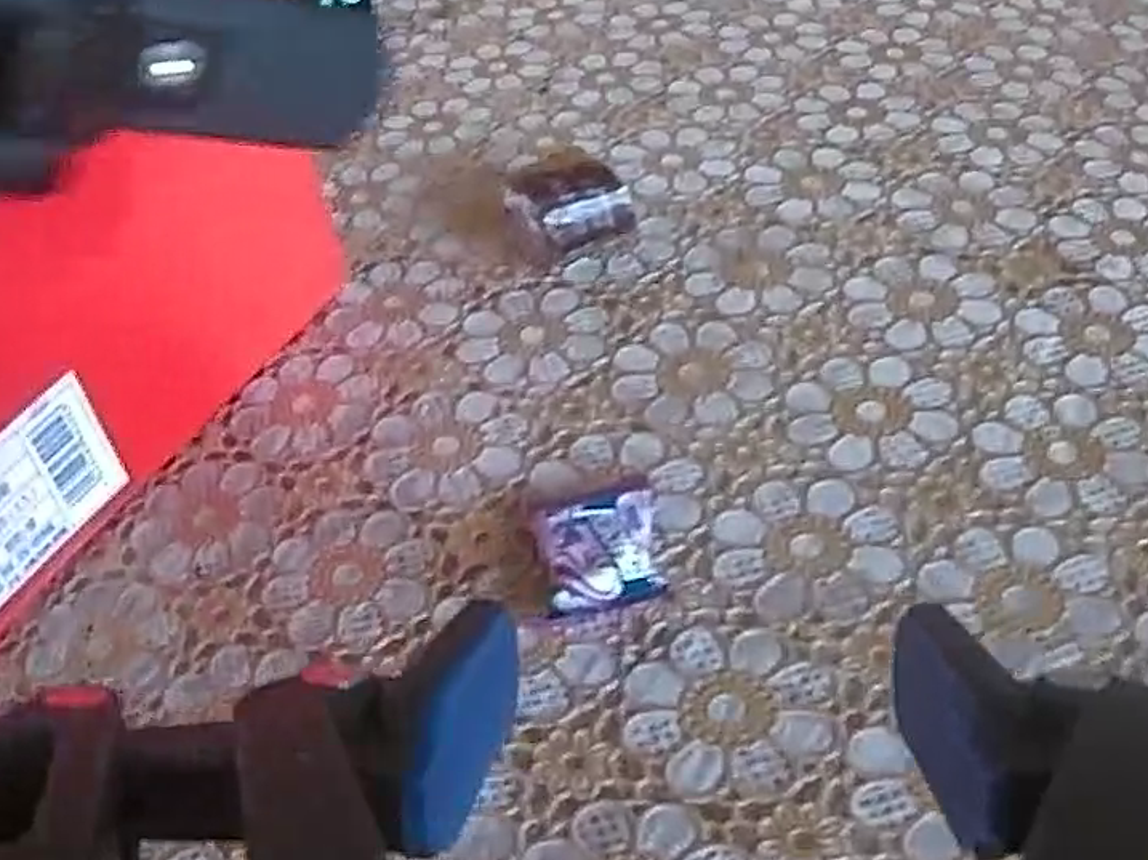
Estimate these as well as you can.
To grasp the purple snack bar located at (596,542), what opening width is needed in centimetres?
2.5
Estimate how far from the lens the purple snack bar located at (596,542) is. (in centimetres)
25.6
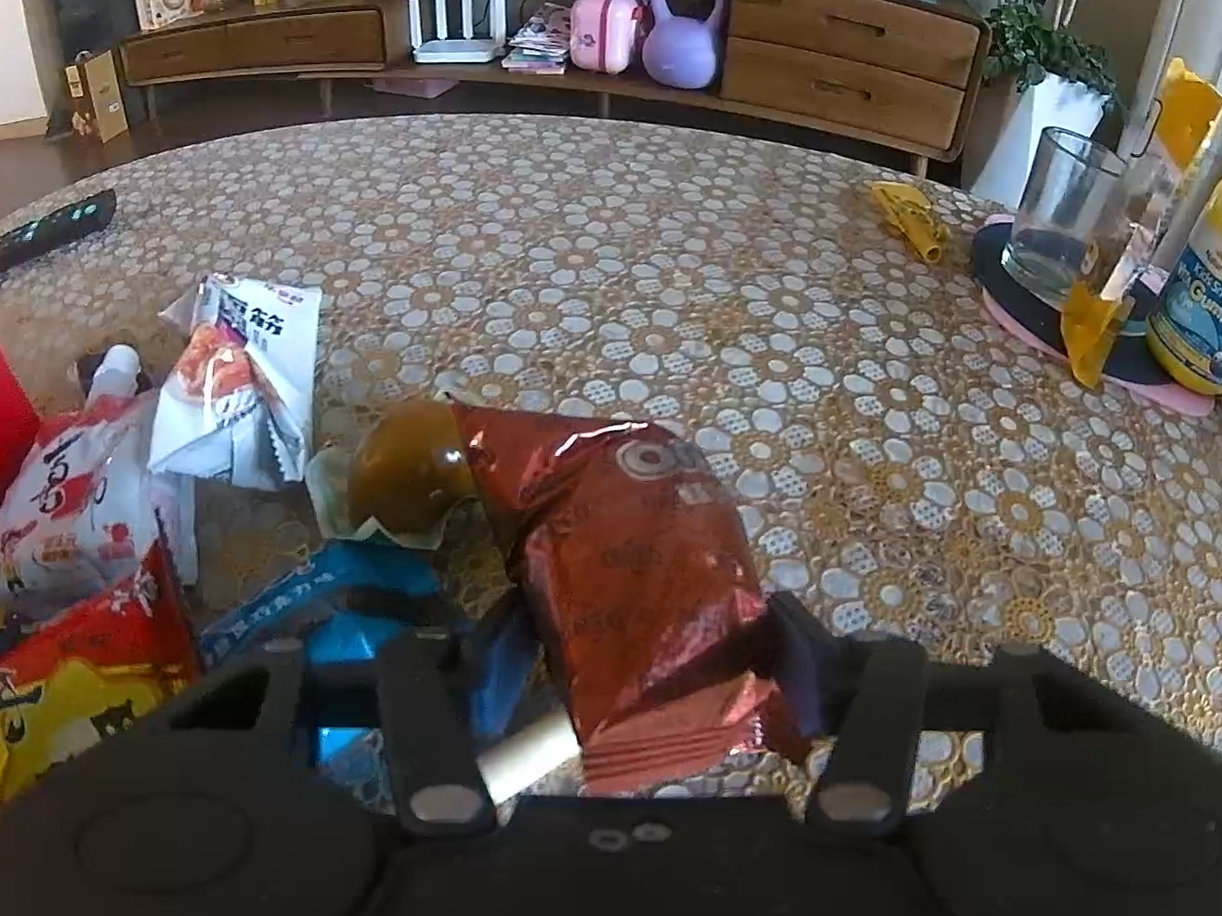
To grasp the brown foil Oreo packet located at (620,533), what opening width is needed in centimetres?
4.0
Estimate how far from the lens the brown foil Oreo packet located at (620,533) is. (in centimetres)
12.0
